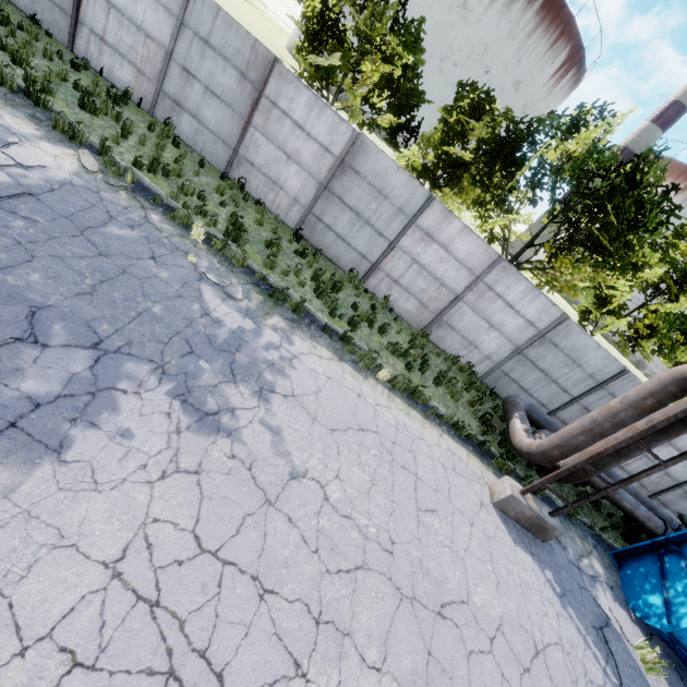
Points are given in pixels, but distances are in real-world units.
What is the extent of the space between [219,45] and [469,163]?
8.45m

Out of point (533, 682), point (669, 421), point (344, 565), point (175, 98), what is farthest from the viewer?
point (175, 98)

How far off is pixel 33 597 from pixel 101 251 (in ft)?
17.4

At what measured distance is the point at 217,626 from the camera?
12.4ft

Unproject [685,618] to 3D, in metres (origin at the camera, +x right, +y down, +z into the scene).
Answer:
(7.76, 6.25, 7.92)

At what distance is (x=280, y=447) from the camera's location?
5823 millimetres

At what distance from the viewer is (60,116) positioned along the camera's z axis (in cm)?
820

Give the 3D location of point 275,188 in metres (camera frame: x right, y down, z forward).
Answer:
(-2.25, -5.11, 11.48)

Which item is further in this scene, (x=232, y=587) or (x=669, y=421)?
(x=669, y=421)

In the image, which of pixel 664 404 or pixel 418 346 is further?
pixel 418 346

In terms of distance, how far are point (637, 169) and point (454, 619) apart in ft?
42.0

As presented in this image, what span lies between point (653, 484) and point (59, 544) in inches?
734

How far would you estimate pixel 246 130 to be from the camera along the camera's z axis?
10.8 metres

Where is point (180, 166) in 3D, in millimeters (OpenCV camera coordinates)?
(-4459, -4837, 9530)

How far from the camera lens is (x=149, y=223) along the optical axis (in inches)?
302

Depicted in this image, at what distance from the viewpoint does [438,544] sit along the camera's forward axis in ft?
21.4

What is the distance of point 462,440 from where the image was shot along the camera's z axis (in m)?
9.64

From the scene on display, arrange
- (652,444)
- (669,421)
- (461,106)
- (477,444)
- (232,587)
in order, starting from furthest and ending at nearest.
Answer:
(461,106)
(477,444)
(652,444)
(669,421)
(232,587)

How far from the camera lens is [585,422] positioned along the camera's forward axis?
789 centimetres

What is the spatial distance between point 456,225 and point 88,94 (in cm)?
1050

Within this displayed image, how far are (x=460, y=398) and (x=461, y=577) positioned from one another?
5346 mm

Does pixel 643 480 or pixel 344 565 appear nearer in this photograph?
pixel 344 565

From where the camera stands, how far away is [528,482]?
33.0 feet
